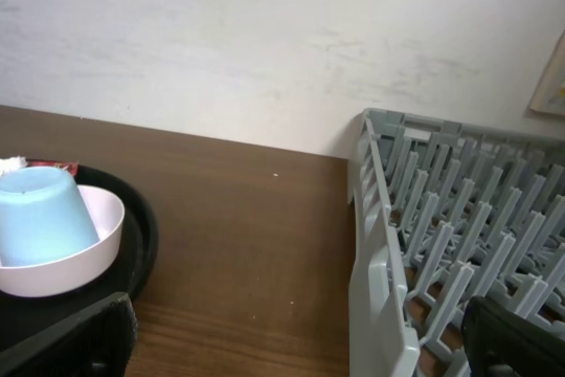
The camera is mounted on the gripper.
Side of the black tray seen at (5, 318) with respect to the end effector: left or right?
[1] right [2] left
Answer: [2] left
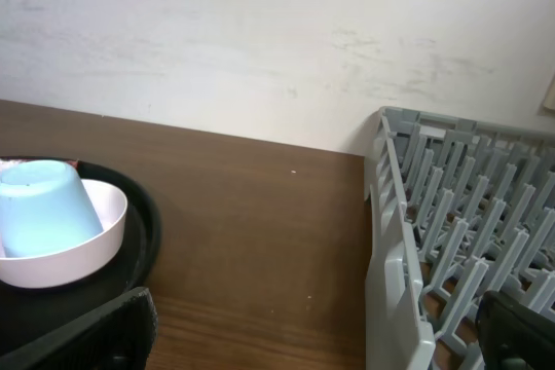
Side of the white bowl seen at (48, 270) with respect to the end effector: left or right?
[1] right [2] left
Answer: [2] left
